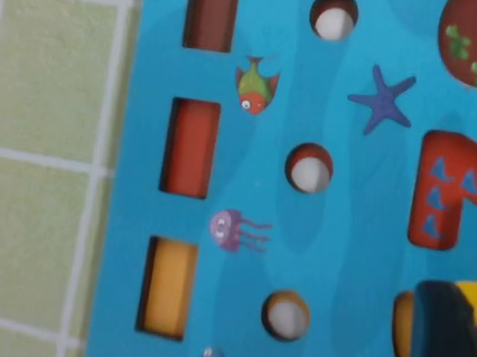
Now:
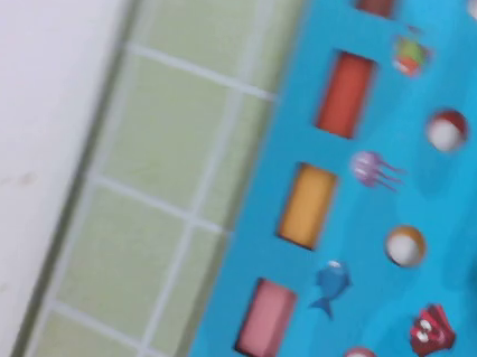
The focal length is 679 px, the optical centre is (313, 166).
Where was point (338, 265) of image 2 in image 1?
[213, 354]
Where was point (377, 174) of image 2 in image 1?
[240, 234]
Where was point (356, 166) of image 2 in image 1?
[215, 229]
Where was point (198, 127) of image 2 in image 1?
[40, 214]
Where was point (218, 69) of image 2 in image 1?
[53, 144]
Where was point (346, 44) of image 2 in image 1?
[184, 90]
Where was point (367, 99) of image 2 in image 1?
[217, 148]
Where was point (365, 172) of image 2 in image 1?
[226, 236]
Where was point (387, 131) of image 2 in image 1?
[244, 181]
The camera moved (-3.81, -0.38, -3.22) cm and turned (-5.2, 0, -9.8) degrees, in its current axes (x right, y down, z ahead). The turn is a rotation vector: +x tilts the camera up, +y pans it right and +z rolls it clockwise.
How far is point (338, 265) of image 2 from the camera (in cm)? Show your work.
In image 1: (213, 354)
Lens distortion: small
Corrected for the turn = (213, 354) rotated by (5.2, 0, 9.8) degrees = (190, 270)
Parallax in x = 190 - 338 = -148 px
Pixels from centre = 190 - 313 = -123 px
Depth = (focal length · move right - pixels from centre · move ahead) / parallax = (679 · (-3.81) - (-123) · (-3.22)) / (-148) = (-2586.99 - 396.06) / (-148) = -2983.05 / (-148) = 20.2 cm
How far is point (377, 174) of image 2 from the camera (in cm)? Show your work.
In image 1: (240, 234)
Lens distortion: small
Corrected for the turn = (240, 234) rotated by (5.2, 0, 9.8) degrees = (235, 159)
Parallax in x = 235 - 377 = -142 px
Pixels from centre = 235 - 313 = -78 px
Depth = (focal length · move right - pixels from centre · move ahead) / parallax = (679 · (-3.81) - (-78) · (-3.22)) / (-142) = (-2586.99 - 251.16) / (-142) = -2838.15 / (-142) = 20.0 cm
